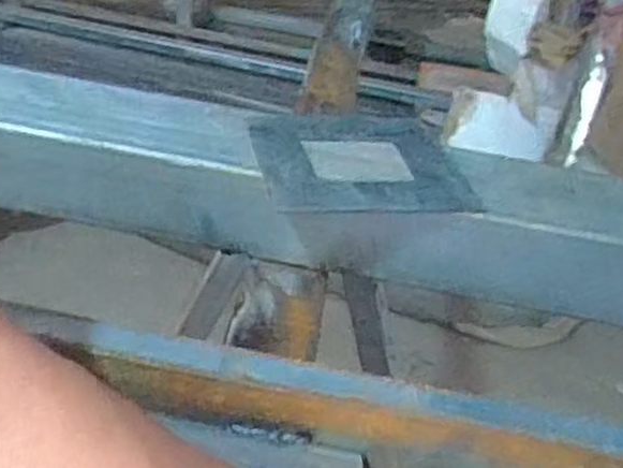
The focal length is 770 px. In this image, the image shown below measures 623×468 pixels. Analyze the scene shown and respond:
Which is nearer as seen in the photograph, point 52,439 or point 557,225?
point 52,439

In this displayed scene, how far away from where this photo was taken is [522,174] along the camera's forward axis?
45.4 centimetres

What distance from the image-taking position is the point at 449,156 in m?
0.458

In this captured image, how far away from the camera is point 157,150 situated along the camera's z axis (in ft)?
1.428

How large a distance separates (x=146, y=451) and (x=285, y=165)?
243 millimetres

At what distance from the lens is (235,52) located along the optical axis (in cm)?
282.2

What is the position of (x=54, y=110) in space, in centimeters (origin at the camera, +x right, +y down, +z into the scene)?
(-15.5, -7.4, 45.5)

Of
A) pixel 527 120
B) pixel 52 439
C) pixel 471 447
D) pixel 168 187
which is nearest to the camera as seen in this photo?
pixel 52 439

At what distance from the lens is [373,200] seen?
1.345 feet

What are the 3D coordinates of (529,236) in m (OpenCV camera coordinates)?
(0.116, 0.001, 0.414)

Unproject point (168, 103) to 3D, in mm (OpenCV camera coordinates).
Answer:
(-90, -82, 481)

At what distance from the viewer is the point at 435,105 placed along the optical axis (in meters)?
2.364

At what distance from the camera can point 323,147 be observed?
1.489ft

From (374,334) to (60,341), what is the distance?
231 mm

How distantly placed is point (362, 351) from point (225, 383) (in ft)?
0.654

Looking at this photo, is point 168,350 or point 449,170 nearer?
point 168,350

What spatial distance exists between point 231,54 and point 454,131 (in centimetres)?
111.4

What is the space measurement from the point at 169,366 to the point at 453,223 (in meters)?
0.196

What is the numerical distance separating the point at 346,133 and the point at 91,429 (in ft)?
0.997

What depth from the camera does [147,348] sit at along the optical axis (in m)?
0.293

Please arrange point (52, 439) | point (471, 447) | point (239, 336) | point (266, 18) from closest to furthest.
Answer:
point (52, 439)
point (471, 447)
point (239, 336)
point (266, 18)

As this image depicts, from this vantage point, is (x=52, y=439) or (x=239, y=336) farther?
(x=239, y=336)

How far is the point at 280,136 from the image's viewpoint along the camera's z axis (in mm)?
460
